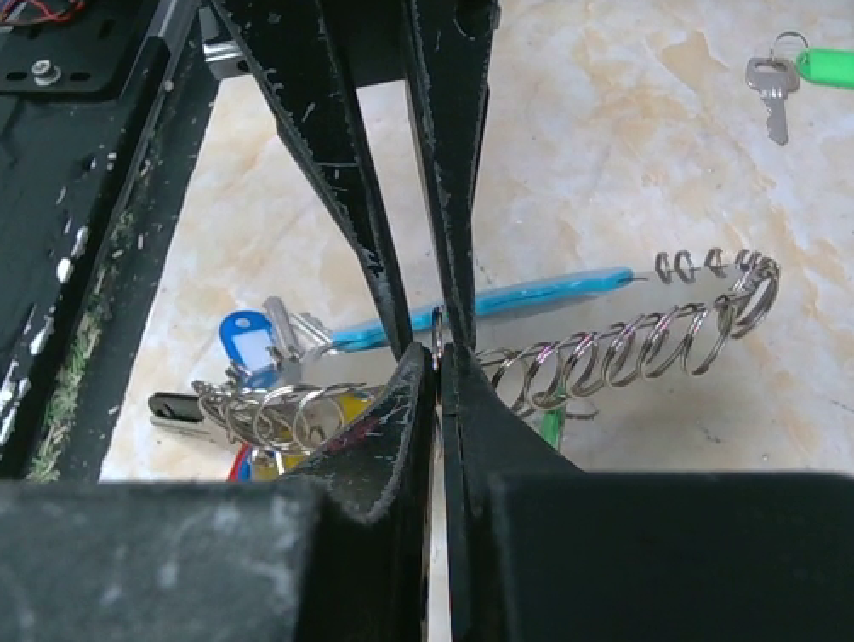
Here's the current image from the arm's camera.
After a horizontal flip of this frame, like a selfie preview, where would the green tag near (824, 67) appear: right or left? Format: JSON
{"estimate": "left"}
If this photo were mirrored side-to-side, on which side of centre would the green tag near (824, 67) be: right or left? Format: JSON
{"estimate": "left"}
